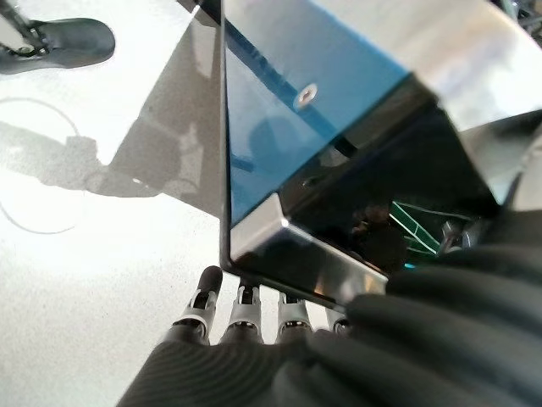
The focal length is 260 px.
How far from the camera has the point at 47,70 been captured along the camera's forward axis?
1.135 ft
